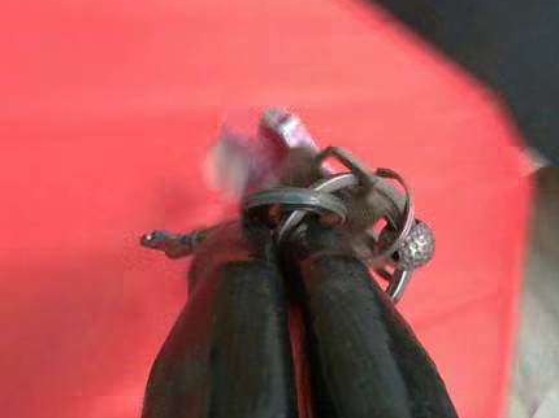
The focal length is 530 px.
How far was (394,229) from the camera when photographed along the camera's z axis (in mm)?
110

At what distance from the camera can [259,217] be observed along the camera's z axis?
9.4 centimetres

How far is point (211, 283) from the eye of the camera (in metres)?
0.070

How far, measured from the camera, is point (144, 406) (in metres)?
0.065

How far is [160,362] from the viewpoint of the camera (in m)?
0.066

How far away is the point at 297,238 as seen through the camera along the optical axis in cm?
8.6

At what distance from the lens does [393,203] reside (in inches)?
4.30

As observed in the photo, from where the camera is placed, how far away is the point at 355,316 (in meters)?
0.065
